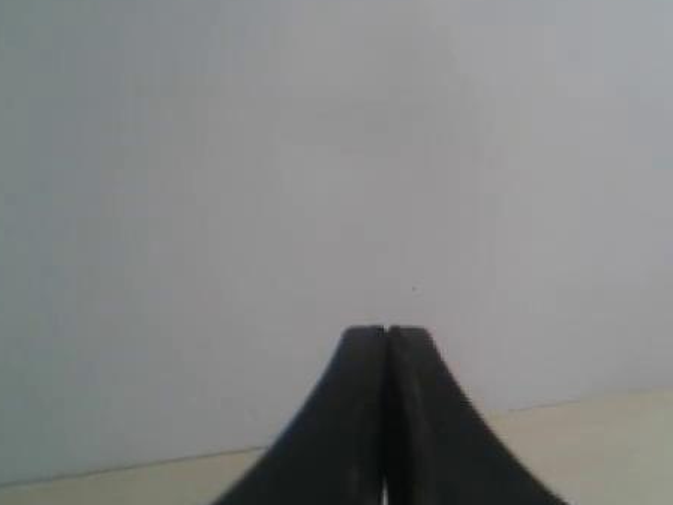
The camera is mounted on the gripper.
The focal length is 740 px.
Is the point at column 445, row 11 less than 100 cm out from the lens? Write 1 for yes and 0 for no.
1
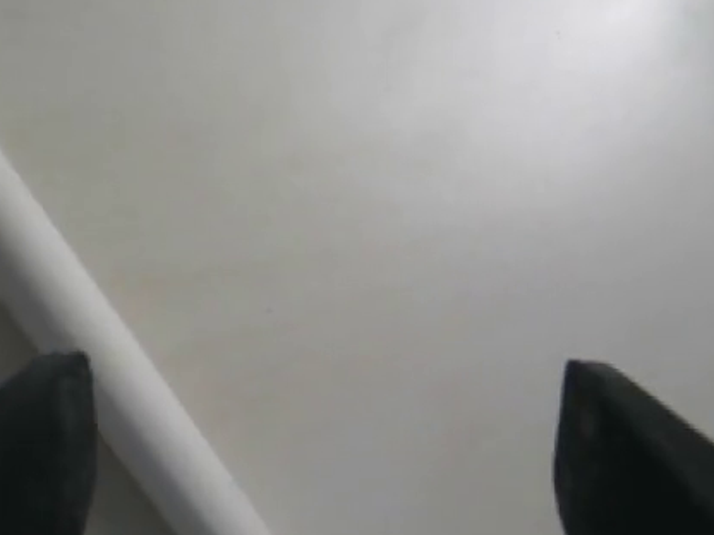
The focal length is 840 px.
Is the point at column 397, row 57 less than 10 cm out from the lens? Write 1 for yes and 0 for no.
0
